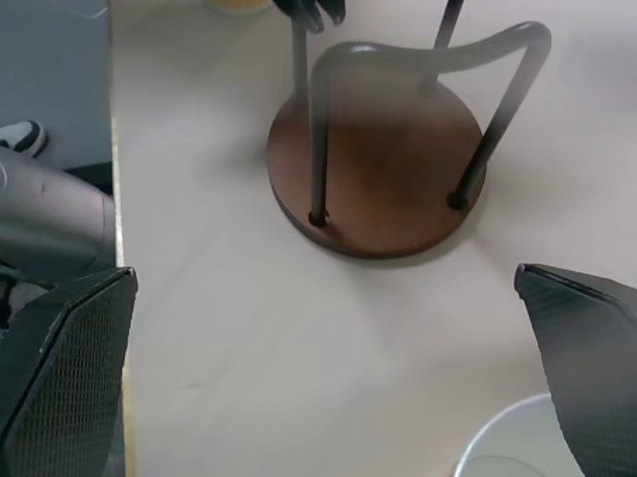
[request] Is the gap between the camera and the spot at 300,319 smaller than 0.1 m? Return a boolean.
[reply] false
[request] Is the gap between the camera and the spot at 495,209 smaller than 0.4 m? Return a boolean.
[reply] true
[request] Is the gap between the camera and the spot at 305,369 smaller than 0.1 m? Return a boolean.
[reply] false
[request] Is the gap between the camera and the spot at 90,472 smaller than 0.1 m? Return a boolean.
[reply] true
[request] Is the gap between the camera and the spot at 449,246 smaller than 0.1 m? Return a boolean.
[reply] false
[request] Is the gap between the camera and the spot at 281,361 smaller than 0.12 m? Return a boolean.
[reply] false
